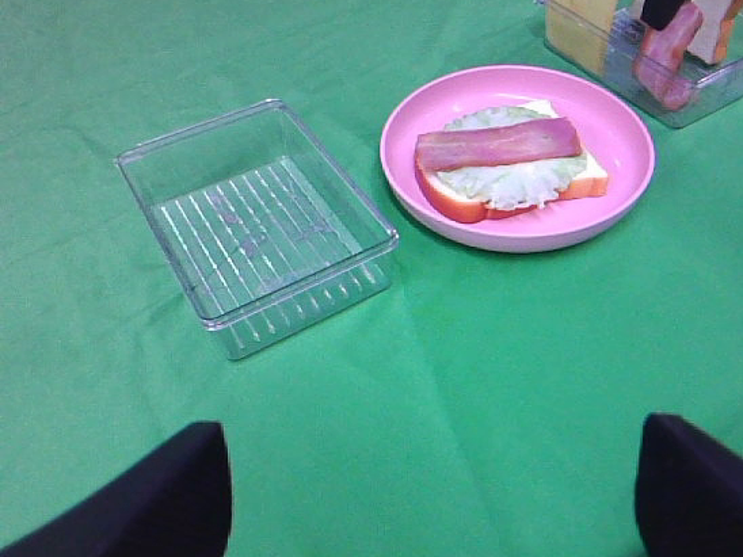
the sandwich at x=502, y=161 from gripper fingertips ... 41 centimetres.
